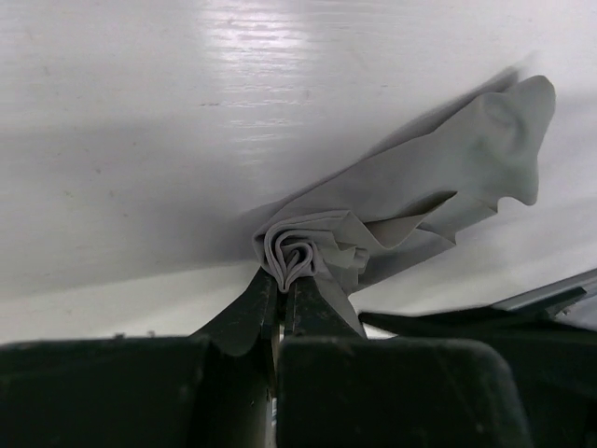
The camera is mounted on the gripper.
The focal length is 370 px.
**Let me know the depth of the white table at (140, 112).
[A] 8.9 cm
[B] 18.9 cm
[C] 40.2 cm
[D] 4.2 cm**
A

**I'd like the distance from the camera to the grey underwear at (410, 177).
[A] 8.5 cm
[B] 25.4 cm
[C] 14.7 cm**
C

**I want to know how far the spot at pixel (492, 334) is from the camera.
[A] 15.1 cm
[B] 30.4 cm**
A

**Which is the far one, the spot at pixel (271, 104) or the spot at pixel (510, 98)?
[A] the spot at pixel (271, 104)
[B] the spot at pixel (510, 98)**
B

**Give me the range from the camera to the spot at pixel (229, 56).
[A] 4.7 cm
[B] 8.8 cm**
B

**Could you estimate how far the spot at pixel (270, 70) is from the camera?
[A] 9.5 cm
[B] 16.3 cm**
A

